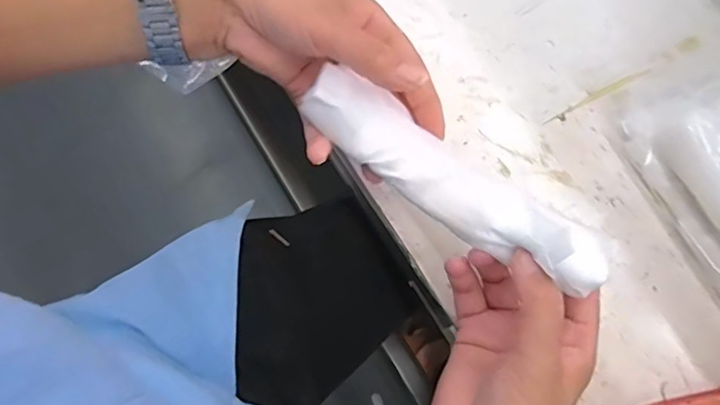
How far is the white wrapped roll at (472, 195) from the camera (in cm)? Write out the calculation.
Edge pixels: (311, 88), (600, 286)
True span ≈ 20.9 cm
Span in pixels = sqrt((600 - 311)^2 + (286 - 88)^2) = 350 px
Focal length ≈ 520 px
Distance from the camera = focal length * true span / span in pixels = 520 * 20.9 / 350 = 31.1 cm
